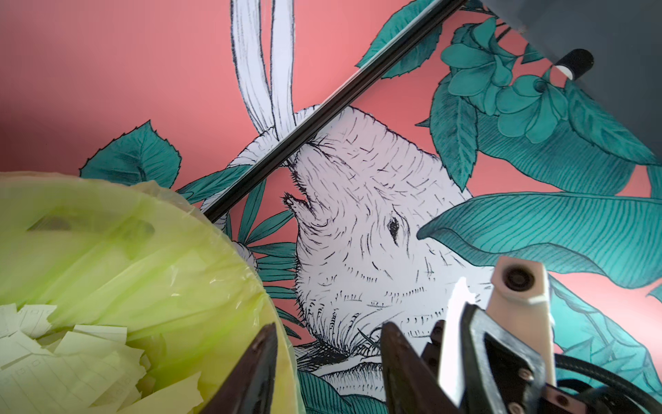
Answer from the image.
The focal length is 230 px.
[request] How far into the scene is point x=66, y=53, counting from the camera? Reply in plain English.
[reply] Close to 0.233 meters.
[request] When you look at this photo, can you tell me which of the two, point x=404, y=31 or point x=62, y=129, is positioned farther away from the camera that took it? Reply in plain English.
[reply] Point x=404, y=31 is further away.
[request] Depth of point x=129, y=58 from the viewer? Reply in plain English.
[reply] Approximately 0.271 meters.
